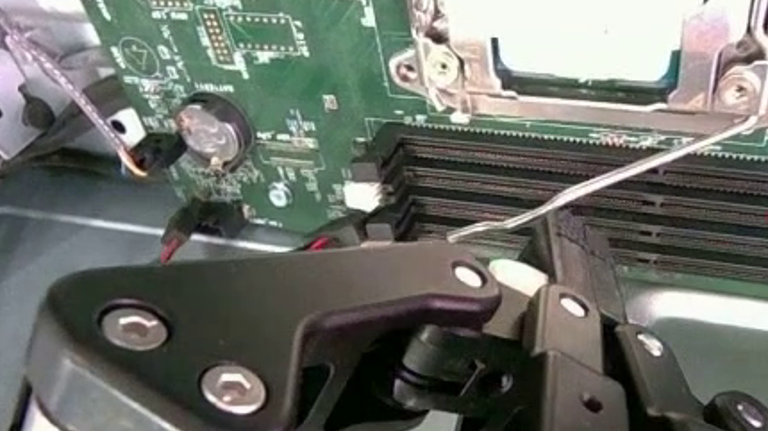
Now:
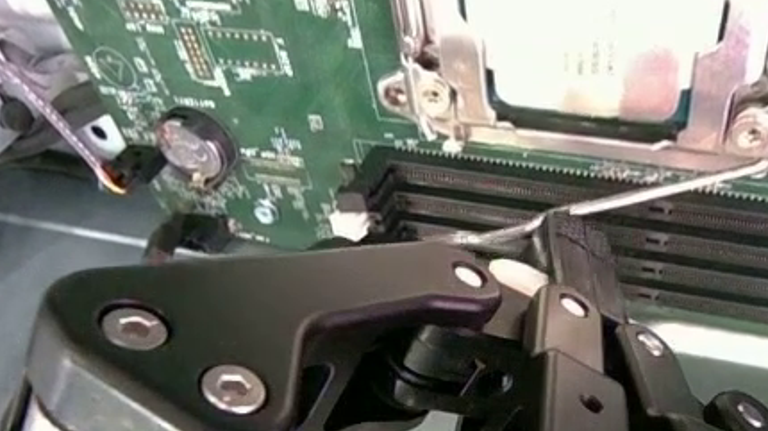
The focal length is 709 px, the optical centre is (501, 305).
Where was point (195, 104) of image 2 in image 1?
[215, 89]
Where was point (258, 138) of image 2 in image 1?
[273, 121]
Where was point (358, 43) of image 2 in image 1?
[371, 22]
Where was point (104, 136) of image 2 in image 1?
[123, 130]
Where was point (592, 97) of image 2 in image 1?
[590, 62]
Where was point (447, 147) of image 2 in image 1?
[455, 120]
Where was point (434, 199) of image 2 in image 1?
[442, 172]
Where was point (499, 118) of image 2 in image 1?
[504, 87]
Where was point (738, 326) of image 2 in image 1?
[732, 290]
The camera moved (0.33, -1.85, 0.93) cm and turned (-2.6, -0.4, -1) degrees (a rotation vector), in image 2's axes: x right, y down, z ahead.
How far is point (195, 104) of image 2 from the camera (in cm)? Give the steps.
Same point in image 1: (215, 89)
Lens distortion: small
Corrected for the turn = (215, 89) rotated by (2.6, 0.4, 1) degrees = (221, 49)
Parallax in y = 49 − 104 = -55 px
Pixels from centre = 49 − 305 = -256 px
Depth = (focal length × move down − pixels from centre × move ahead) / parallax = (709 × (-1.85) − (-256) × 0.93) / (-55) = (-1311.65 − (-238.08)) / (-55) = -1073.57 / (-55) = 19.5 cm
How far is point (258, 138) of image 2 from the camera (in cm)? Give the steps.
Same point in image 1: (273, 121)
Lens distortion: small
Corrected for the turn = (273, 121) rotated by (2.6, 0.4, 1) degrees = (279, 83)
Parallax in y = 83 − 138 = -55 px
Pixels from centre = 83 − 305 = -222 px
Depth = (focal length × move down − pixels from centre × move ahead) / parallax = (709 × (-1.85) − (-222) × 0.93) / (-55) = (-1311.65 − (-206.46)) / (-55) = -1105.19 / (-55) = 20.1 cm
